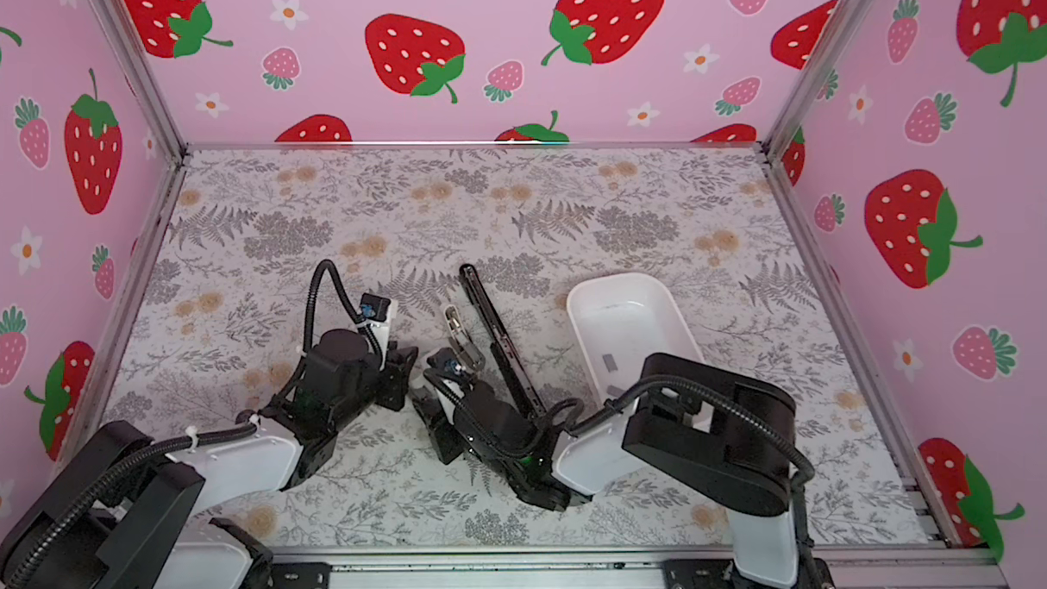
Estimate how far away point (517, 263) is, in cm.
106.6
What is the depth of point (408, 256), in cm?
107.7
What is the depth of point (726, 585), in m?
0.754
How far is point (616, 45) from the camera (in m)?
1.108
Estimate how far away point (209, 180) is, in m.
1.189
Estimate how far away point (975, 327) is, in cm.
79.8
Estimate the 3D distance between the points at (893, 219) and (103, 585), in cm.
106.8
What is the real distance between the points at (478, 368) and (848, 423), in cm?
52.9
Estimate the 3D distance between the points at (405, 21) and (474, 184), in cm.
32.2
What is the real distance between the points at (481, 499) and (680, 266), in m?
0.511
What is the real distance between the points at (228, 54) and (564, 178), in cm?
64.9
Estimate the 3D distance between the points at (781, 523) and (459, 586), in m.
0.404
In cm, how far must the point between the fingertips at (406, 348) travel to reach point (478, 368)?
12.0
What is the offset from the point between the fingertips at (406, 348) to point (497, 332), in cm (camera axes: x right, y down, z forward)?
13.5, -1.2, 5.8
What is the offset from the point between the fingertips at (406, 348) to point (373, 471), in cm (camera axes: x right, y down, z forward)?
-4.1, 15.5, -5.0
